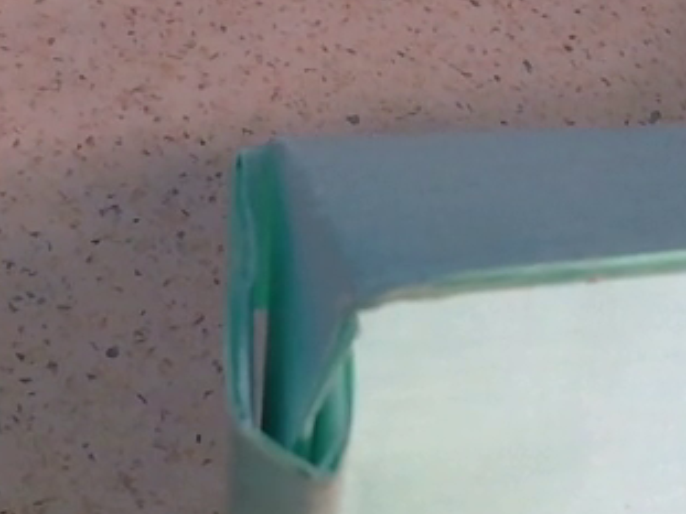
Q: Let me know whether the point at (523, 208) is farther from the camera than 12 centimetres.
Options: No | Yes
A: No
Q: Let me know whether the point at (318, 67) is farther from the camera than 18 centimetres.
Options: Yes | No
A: Yes
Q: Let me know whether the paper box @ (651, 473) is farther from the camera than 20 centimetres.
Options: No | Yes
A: No
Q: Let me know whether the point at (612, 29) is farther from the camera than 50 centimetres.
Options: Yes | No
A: No
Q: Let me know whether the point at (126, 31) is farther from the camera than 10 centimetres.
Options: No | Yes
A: Yes
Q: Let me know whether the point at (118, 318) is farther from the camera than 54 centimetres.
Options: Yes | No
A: No
